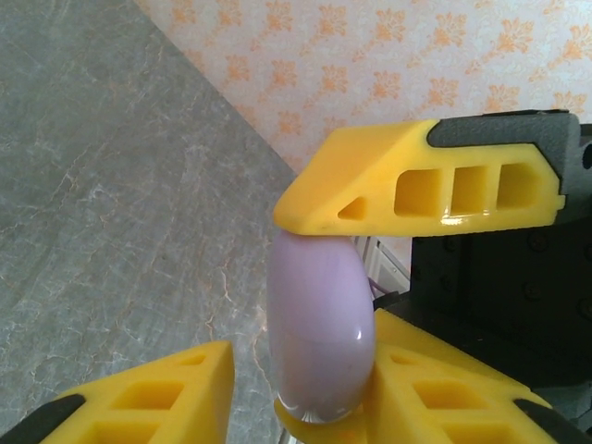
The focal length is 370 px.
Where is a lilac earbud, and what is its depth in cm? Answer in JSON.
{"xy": [319, 296], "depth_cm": 7.2}
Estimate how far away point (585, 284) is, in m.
0.099
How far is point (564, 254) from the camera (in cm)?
10.3
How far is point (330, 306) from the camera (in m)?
0.072
